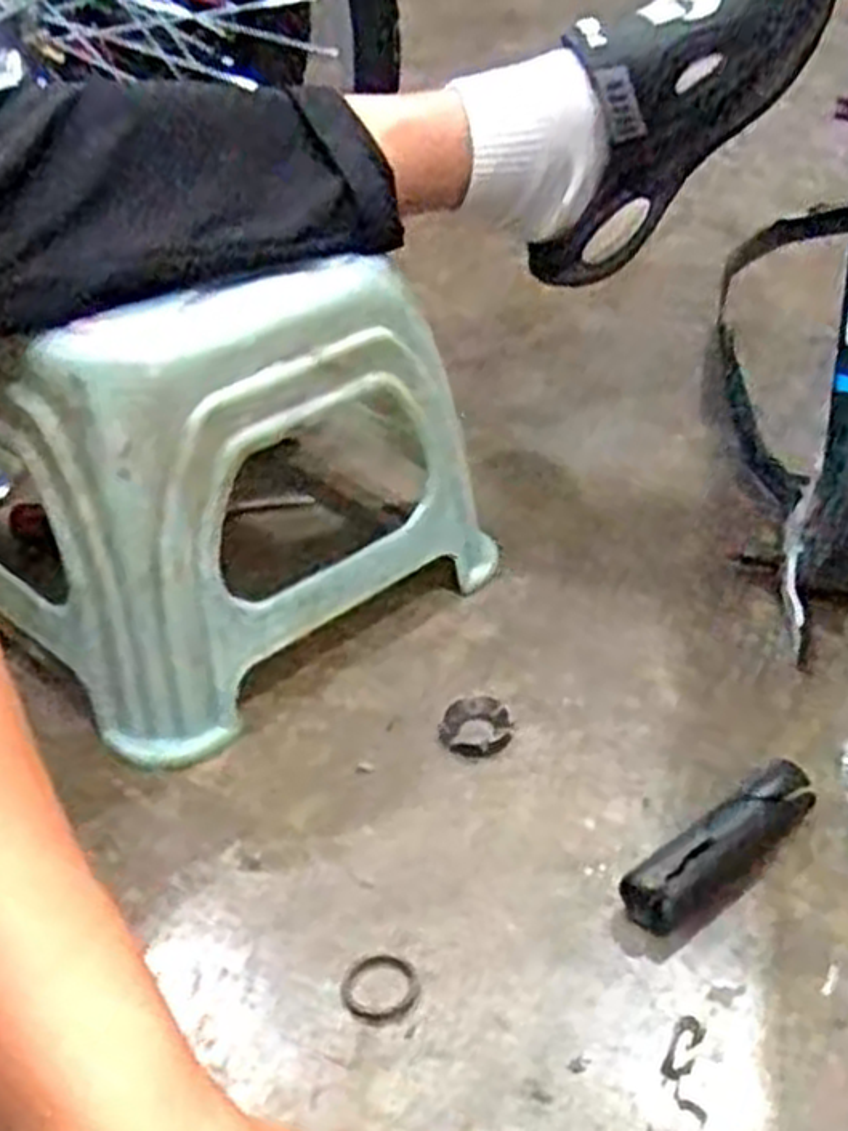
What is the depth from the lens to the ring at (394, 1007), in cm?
54.5
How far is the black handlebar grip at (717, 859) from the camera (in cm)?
59.7
